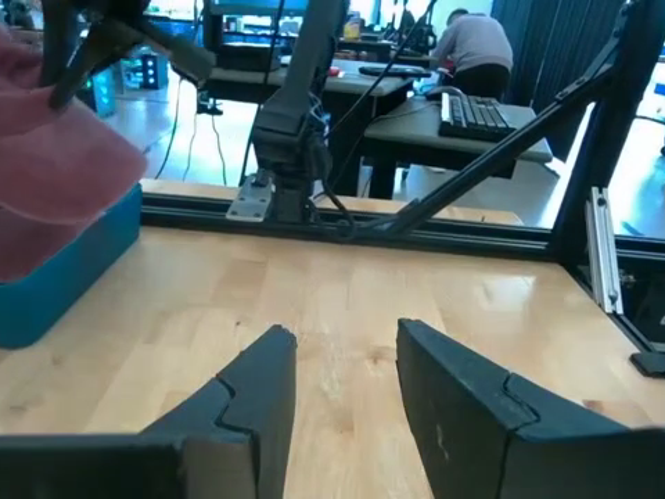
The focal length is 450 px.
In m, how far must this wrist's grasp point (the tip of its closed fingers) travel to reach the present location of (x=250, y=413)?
0.050

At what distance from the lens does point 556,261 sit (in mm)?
604

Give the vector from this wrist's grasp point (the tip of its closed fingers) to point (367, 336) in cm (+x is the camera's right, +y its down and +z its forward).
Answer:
(3.0, 6.1, 31.2)

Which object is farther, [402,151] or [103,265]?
[402,151]

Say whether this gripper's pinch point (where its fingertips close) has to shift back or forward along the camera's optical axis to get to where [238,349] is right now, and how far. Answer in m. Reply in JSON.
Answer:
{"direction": "forward", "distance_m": 0.276}

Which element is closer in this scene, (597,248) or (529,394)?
(529,394)

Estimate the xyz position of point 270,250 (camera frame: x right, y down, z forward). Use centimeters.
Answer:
(-7.8, 0.1, 55.6)

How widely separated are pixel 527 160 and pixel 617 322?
1.309 ft

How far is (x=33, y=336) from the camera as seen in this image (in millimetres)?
356

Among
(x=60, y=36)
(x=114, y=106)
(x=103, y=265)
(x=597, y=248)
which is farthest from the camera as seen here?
(x=114, y=106)

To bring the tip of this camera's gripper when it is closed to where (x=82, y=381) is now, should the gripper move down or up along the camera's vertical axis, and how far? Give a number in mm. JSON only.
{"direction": "down", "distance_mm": 82}

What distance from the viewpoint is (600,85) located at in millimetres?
512

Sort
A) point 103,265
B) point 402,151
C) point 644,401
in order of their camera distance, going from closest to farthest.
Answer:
1. point 644,401
2. point 103,265
3. point 402,151

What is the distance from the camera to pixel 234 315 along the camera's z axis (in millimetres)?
428

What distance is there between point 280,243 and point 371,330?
19.7 centimetres

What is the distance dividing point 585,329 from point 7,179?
53.3 cm

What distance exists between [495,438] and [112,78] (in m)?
6.030

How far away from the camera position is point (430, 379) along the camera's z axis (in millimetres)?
85

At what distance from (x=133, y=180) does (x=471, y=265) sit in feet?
1.331

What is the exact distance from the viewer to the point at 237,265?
0.513 meters

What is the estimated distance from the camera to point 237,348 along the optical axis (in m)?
0.387

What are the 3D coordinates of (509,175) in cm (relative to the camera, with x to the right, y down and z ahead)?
(33.5, -14.1, 88.0)

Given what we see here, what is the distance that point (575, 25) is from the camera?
3.637 metres

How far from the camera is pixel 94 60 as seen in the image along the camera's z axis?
1.013ft

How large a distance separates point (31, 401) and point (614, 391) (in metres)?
0.464

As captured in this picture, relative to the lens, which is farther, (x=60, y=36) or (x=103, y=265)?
(x=103, y=265)

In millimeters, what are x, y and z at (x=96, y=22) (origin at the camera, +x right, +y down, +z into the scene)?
(-165, -159, 302)
